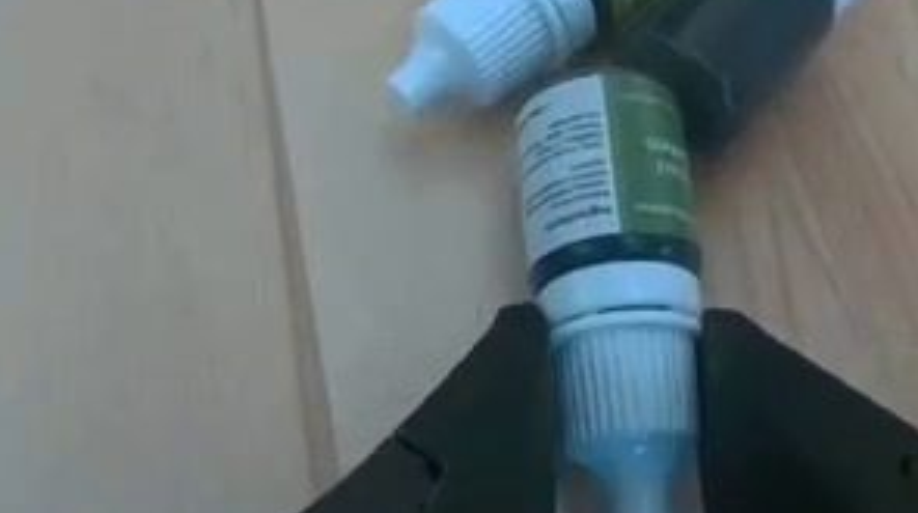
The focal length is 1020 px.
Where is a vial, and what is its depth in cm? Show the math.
Position in the image: (602, 157)
Opposite edges: (547, 313), (699, 297)
Size in the image = sqrt((699 - 547)**2 + (313 - 297)**2) = 153 px
True size ~ 1.6 cm
Depth = focal length * true size / size in the image = 1020 * 1.6 / 153 = 10.7 cm
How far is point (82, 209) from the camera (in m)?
0.124
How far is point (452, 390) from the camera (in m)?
0.084
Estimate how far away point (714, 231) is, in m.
0.124
